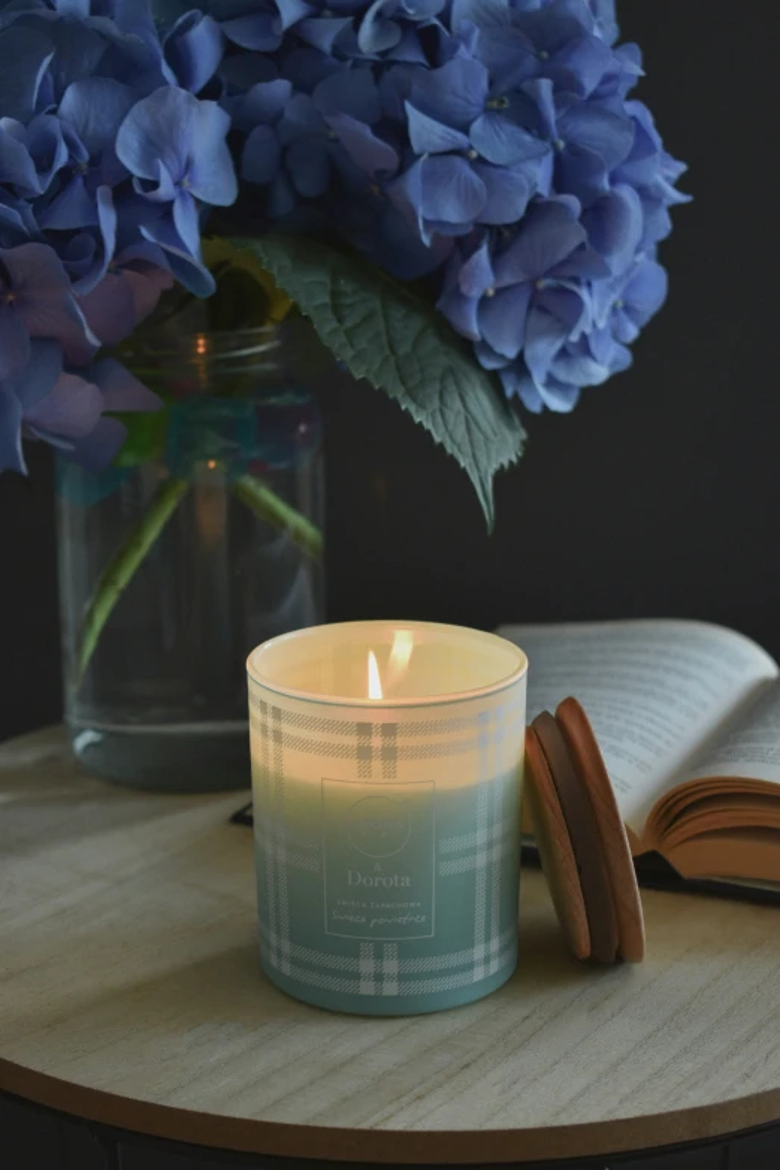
From the camera's viewpoint, the farther of the book page at 644,692 and the round wooden lid at 607,827 is the book page.
From the camera's viewpoint, the farther of the frosted glass candle holder and the glass vase is the glass vase.
From the camera's viewpoint, the farther of point 653,552 and the green leaf is point 653,552.
From the camera's viewpoint, the farther of point 668,65 and point 323,301 is point 668,65.
